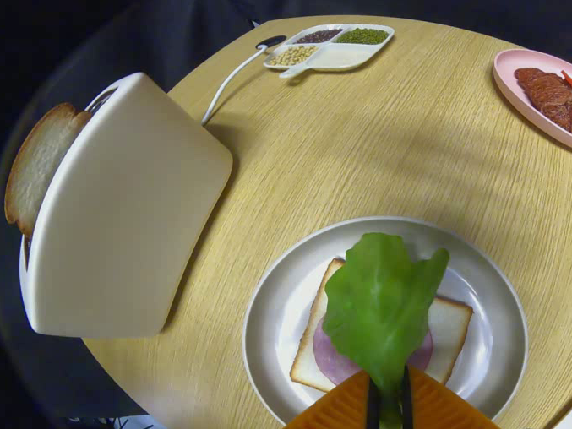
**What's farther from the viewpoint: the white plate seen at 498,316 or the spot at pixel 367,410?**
The white plate seen at 498,316.

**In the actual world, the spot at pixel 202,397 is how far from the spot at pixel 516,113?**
About 473 millimetres.

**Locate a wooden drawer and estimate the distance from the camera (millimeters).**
I'd need a view that shows the wooden drawer, and this one doesn't.

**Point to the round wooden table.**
367,155

